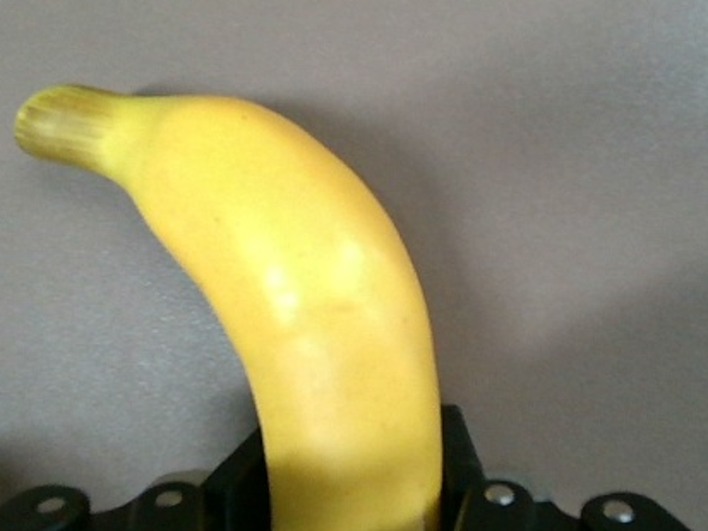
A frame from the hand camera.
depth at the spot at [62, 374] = 17.6 centimeters
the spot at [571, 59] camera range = 14.9 centimeters
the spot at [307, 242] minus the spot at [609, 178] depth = -3.0 centimeters
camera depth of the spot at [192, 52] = 16.4 centimeters
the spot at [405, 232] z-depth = 15.8 centimeters
